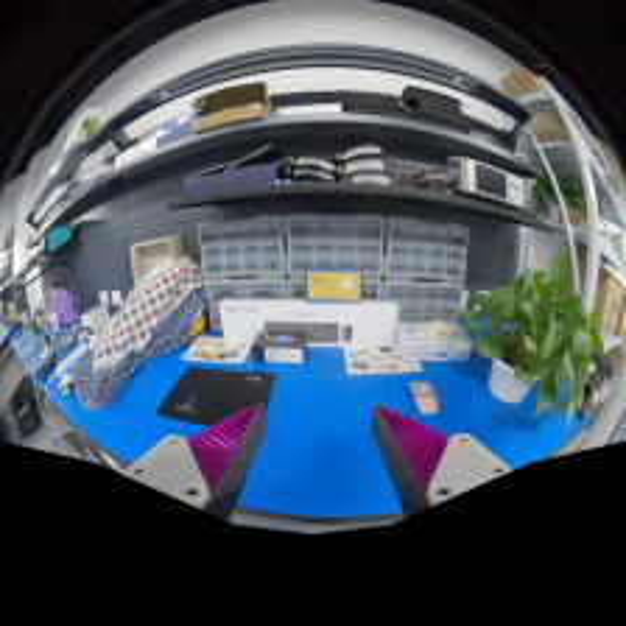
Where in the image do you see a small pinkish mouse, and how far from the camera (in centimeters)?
(426, 398), 47.9 centimeters

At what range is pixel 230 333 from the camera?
2.474 feet

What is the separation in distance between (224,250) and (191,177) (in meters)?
0.264

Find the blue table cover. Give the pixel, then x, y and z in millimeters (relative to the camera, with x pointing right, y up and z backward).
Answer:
(314, 420), at (2, -221, -465)

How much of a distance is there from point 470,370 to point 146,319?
0.979 meters

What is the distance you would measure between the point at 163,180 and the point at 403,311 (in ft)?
3.572

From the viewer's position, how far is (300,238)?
689mm

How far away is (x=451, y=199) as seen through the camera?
47.7 cm

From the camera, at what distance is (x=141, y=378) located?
0.563m

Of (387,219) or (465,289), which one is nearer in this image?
(387,219)

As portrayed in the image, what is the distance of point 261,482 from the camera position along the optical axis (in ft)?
1.057

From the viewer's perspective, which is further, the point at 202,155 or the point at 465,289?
the point at 465,289

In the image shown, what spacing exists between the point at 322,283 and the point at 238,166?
16.29 inches

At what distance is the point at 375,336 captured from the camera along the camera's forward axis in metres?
0.713

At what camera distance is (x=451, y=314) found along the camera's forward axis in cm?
74.1

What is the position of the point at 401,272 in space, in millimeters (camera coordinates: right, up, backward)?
(264, 120, -701)

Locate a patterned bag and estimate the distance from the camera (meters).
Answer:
[141,336], 0.619 meters

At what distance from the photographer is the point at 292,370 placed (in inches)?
25.10

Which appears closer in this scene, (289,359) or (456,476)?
(456,476)

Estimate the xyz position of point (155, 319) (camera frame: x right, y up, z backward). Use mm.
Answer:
(-502, -25, -657)

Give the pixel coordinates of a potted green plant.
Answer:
[532,331]
